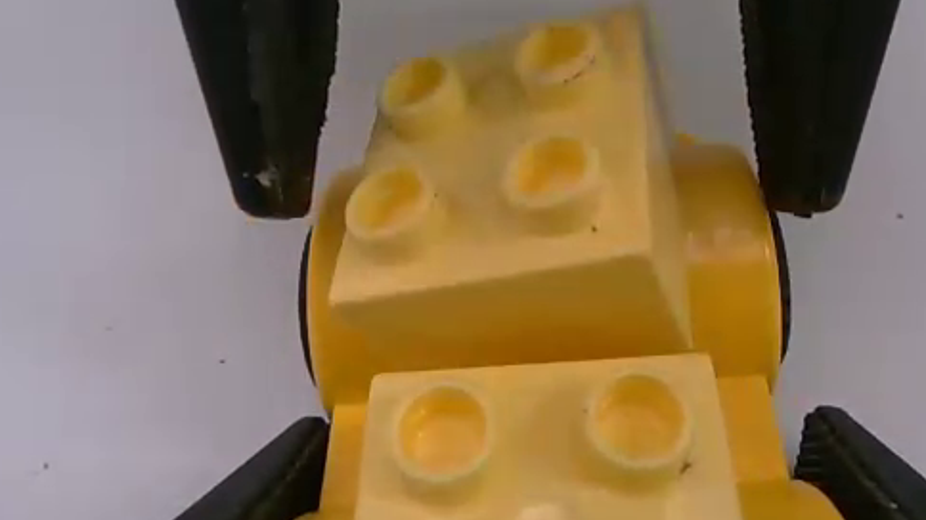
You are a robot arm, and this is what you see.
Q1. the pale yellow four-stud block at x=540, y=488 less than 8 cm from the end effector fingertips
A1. Yes.

